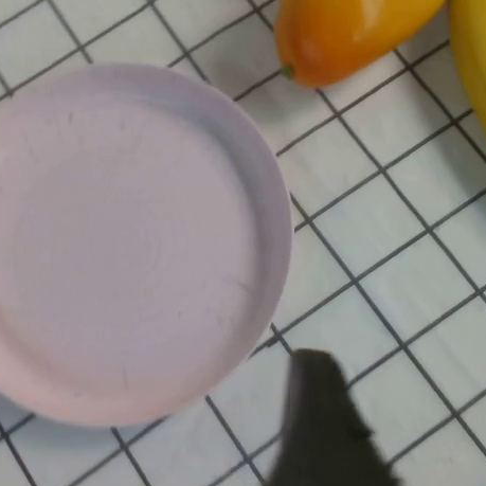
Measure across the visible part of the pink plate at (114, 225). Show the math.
True span: about 18.9 cm
Edges: (54, 80), (170, 411)
Apparent span = sqrt((170 - 54)^2 + (411 - 80)^2) = 351 px
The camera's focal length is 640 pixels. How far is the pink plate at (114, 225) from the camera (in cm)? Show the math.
Depth = focal length * true span / apparent span = 640 * 18.9 / 351 = 34.5 cm
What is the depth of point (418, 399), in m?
0.322
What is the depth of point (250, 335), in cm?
32.7
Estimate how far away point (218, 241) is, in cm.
34.4
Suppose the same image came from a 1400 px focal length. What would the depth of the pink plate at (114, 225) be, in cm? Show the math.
Depth = focal length * true span / apparent span = 1400 * 18.9 / 351 = 75.4 cm
